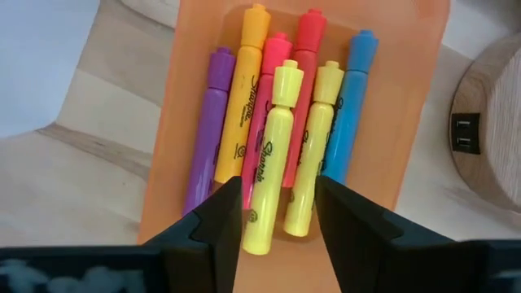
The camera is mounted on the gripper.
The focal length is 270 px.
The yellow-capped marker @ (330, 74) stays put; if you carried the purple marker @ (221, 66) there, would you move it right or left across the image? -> Right.
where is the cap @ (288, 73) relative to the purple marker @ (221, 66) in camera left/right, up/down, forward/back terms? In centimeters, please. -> 4cm to the right; 1cm down; 1cm back.
